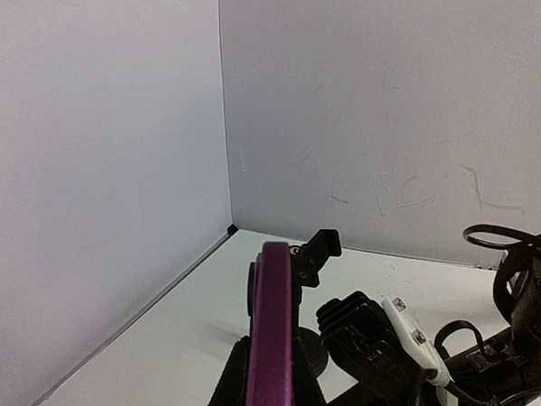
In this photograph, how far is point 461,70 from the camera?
1.697ft

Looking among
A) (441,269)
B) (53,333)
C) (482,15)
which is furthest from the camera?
(441,269)

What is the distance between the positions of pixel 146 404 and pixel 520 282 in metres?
0.452

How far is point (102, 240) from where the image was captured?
0.465 metres

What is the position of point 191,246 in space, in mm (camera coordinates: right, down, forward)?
(-188, 105, 713)

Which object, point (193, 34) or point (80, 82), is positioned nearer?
point (80, 82)

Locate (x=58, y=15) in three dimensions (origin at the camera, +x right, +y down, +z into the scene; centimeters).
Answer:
(-30.4, -26.6, 30.9)

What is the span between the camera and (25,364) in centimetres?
31.6

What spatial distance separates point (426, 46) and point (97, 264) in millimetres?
757

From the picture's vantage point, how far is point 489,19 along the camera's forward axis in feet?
1.462

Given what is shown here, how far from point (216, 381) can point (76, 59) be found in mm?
521

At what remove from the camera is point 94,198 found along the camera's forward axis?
44.0cm

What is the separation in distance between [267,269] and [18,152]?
41.5 centimetres

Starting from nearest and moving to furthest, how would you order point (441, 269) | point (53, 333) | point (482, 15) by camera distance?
point (53, 333) → point (482, 15) → point (441, 269)

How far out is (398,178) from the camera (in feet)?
2.163

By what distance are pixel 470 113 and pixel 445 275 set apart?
0.355 meters

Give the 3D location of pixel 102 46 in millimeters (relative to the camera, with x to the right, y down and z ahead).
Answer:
(-270, -250, 398)

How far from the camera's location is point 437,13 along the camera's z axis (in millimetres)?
488

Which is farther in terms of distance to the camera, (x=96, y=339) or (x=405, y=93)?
(x=405, y=93)

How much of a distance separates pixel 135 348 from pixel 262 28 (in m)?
0.719

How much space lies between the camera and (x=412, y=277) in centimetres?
59.9

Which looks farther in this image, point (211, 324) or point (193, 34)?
point (193, 34)

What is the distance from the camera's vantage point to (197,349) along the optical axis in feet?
1.482
